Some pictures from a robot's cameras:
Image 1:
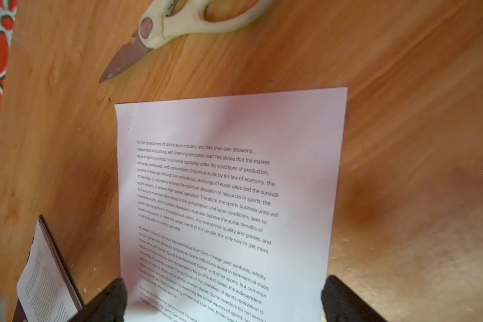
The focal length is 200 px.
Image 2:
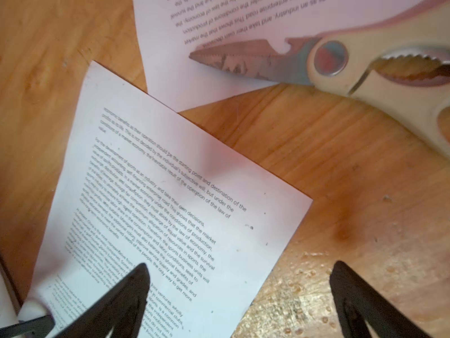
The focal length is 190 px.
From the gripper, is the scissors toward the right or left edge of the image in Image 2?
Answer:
right
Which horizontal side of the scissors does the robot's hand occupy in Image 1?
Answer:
right
